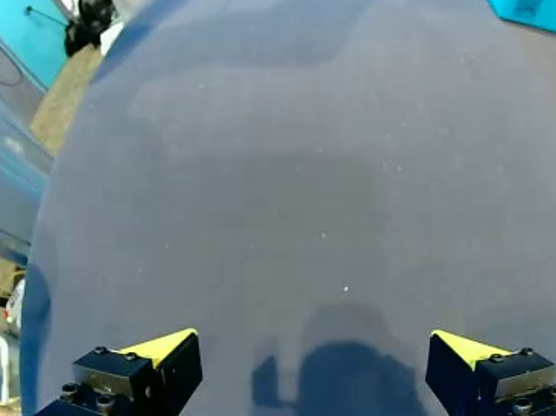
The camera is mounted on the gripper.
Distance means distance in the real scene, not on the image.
A straight line from the spot at pixel (502, 225) to the spot at pixel (260, 369) would be 24 centimetres long.
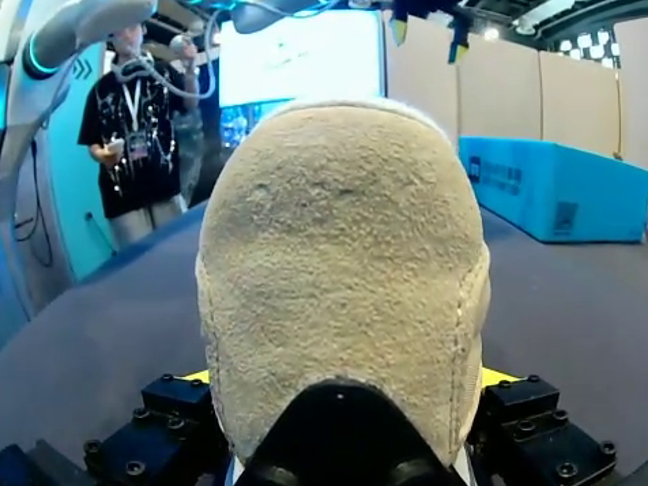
A straight line from the spot at pixel (161, 210) to the spot at pixel (207, 247) would be 126 centimetres long.
